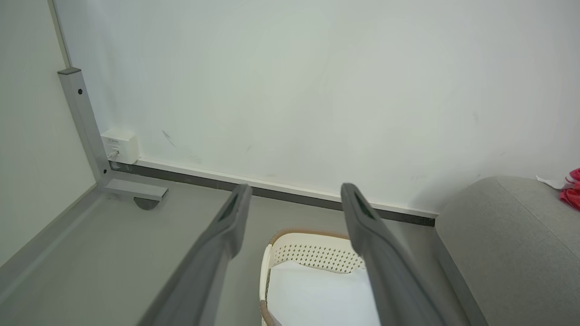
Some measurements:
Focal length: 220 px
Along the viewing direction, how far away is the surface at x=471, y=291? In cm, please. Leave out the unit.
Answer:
52.7
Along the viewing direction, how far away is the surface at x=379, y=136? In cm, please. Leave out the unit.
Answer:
66.9
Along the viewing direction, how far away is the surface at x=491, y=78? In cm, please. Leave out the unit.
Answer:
55.8
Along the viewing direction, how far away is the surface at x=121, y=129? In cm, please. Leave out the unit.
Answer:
69.1
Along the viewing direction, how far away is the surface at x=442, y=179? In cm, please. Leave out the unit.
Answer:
74.7
